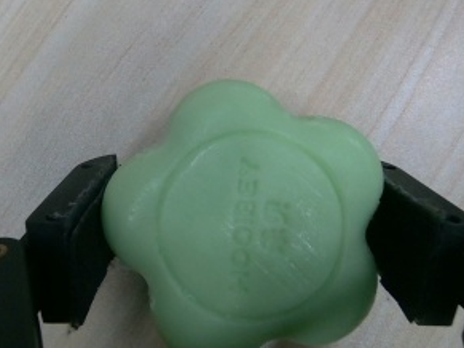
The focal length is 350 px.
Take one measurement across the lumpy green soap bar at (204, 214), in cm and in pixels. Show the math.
Actual size ≈ 5.0 cm
Edge pixels: (104, 214), (370, 214)
Size in the image = 370 - 104 = 266 px
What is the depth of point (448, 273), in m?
0.07
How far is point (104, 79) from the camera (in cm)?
11.0
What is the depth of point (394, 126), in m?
0.11
